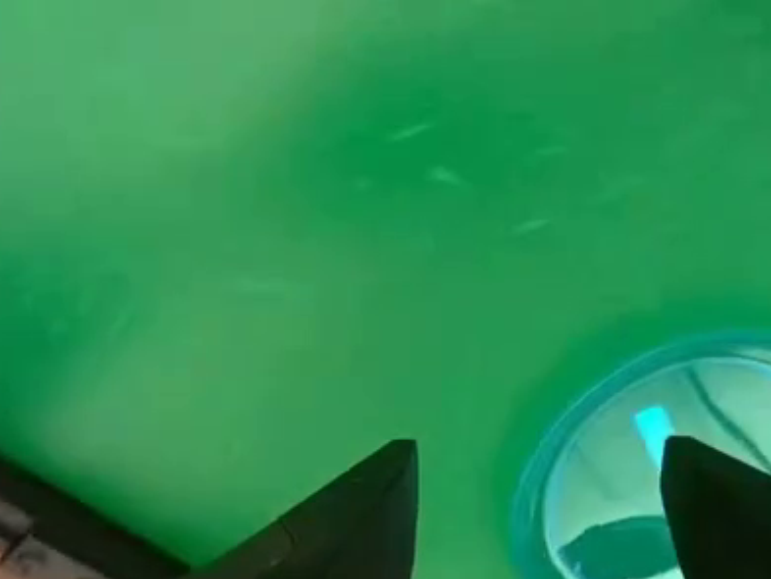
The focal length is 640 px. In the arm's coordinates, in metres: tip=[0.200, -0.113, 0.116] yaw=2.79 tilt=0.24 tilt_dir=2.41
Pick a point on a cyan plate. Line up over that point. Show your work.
Cyan plate: at (611, 481)
Where the gripper would land: (430, 265)
Gap right in the picture: about 0.074 m
Gap up in the picture: about -0.100 m
Picture right, in the arm's axes = (cos(yaw), sin(yaw)) = (cos(2.79), sin(2.79)) = (-0.939, 0.344)
Picture up, in the arm's axes = (-sin(yaw), cos(yaw)) = (-0.344, -0.939)
Move = gap right * picture right + gap up * picture up = 0.074 * (-0.939, 0.344) + (-0.100) * (-0.344, -0.939) = (-0.035, 0.119) m
Target = tip + move = (0.200, -0.113) + (-0.035, 0.119) = (0.165, 0.006) m
Distance to move = sqrt((-0.035)^2 + 0.119^2) = 0.124 m
Already lined up (within 0.02 m)? 0.124 >= 0.02, so no
